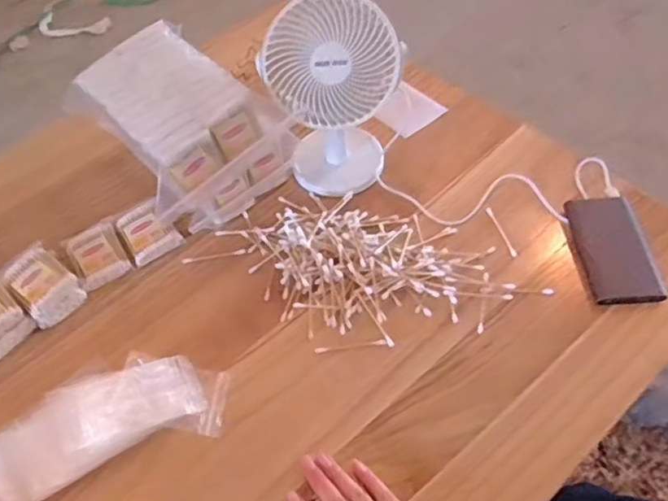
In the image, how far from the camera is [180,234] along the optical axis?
0.694m

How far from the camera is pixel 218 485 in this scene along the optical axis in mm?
527

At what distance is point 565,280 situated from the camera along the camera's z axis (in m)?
0.641

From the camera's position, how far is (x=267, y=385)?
58.2 centimetres

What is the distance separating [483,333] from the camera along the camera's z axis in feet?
2.010

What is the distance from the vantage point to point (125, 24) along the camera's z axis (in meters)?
1.990

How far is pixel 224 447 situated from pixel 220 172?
279mm

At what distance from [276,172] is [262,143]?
0.319 ft

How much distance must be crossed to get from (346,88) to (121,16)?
1.690m

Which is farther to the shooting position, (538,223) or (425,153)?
(425,153)

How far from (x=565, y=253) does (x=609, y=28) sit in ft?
4.605

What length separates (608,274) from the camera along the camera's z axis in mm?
638

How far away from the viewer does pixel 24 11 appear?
198.2 centimetres

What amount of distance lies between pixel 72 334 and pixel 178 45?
0.347 m

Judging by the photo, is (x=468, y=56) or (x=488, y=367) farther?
(x=468, y=56)

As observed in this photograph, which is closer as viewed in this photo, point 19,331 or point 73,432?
point 73,432

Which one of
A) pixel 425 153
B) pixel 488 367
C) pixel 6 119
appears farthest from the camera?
pixel 6 119

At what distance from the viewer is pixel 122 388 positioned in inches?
21.77

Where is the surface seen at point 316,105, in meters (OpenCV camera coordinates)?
(-0.019, -0.157, 0.643)

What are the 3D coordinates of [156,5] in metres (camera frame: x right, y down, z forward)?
(-0.628, -0.868, 2.097)

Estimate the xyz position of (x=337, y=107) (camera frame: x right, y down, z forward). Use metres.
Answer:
(0.003, -0.154, 0.644)

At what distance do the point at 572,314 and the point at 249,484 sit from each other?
0.363 meters

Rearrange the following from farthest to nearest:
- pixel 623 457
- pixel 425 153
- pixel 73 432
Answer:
pixel 623 457
pixel 425 153
pixel 73 432
